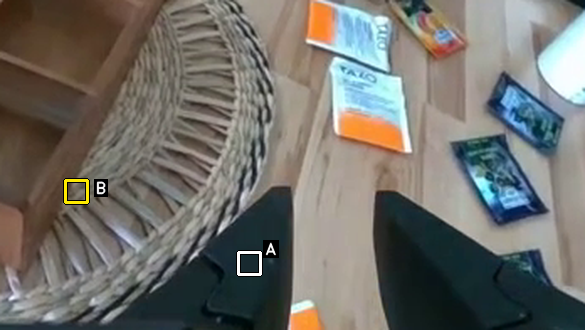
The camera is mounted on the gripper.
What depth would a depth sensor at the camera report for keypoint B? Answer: Somewhere near 305 mm.
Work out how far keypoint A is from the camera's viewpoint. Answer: Maybe 73 mm.
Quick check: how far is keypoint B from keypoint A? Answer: The distance is about 259 mm.
